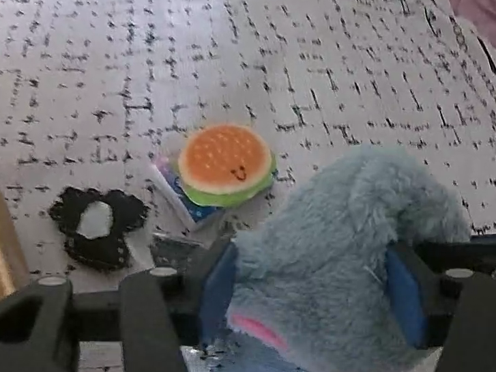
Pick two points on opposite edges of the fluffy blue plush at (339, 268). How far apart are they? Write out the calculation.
Actual size ≈ 7.6 cm
Endpoints: (301, 367), (386, 148)
Apparent size = sqrt((386 - 301)^2 + (367 - 148)^2) = 235 px
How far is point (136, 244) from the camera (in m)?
0.305
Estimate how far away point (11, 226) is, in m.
0.263
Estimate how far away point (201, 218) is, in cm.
31.2
